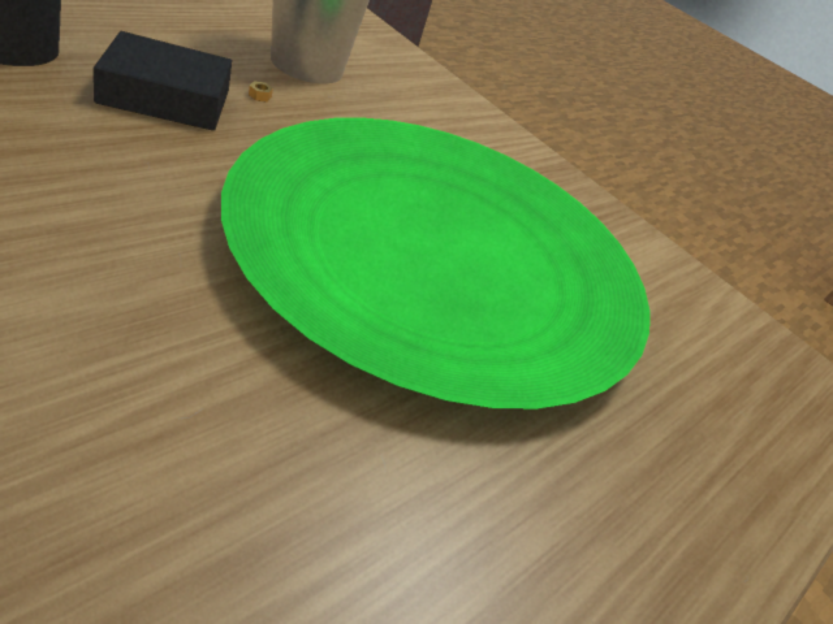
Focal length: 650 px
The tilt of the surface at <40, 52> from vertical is 6°.
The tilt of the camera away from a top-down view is 50°.
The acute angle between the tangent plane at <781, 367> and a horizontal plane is 0°.
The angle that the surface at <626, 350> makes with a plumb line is 76°.
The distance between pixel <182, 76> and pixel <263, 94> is 58 mm.
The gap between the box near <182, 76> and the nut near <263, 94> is 12 mm.
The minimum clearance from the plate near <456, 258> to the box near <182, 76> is 36 mm.
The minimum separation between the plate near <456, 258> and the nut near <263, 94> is 52 mm.
